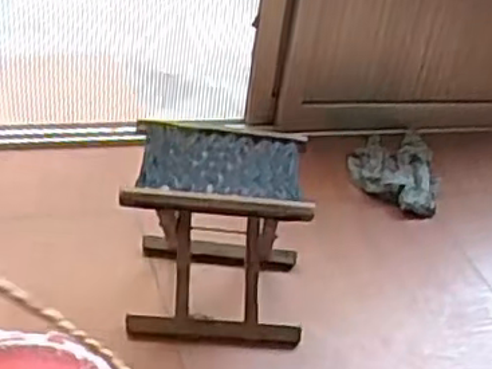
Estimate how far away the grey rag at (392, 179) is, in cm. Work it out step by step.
Edge pixels: (349, 174), (435, 174)
Real size ~ 18.2 cm
Size in the image = 435 - 349 = 86 px
Focal length ~ 810 px
Depth = focal length * real size / size in the image = 810 * 18.2 / 86 = 171.4 cm
